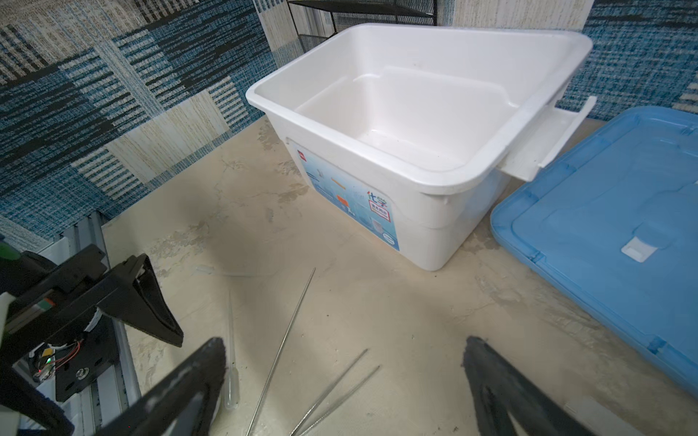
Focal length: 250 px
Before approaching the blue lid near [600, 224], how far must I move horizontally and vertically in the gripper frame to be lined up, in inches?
11.9 right, then 2.0 down
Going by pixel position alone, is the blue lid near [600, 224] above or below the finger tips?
above
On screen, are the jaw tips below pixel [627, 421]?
no
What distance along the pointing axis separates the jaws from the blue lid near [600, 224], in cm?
18.7
